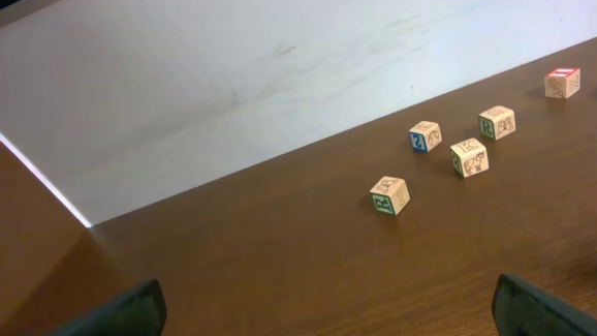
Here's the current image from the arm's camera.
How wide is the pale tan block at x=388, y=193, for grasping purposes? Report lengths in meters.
Just about 0.038 metres.
